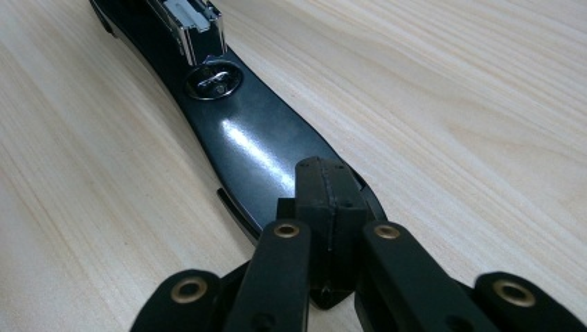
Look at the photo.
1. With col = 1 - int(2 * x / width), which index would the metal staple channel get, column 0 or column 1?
column 1
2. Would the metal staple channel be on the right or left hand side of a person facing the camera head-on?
right
